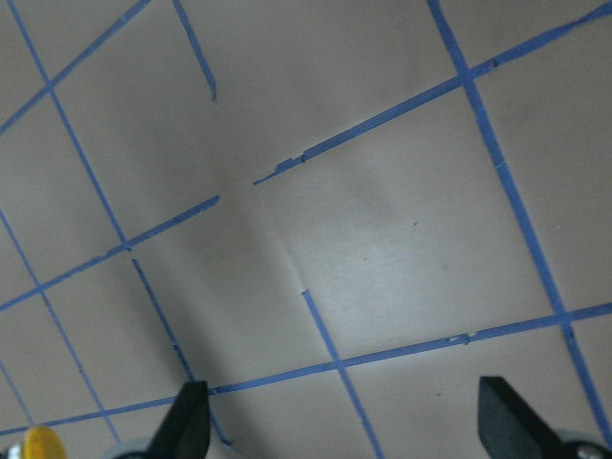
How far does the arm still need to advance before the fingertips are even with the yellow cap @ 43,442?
~0.129 metres.
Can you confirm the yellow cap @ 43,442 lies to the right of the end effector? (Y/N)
N.
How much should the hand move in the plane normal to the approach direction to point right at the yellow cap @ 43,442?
0.192 metres to the left, then 0.102 metres down.
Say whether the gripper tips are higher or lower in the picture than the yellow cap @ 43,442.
Higher.
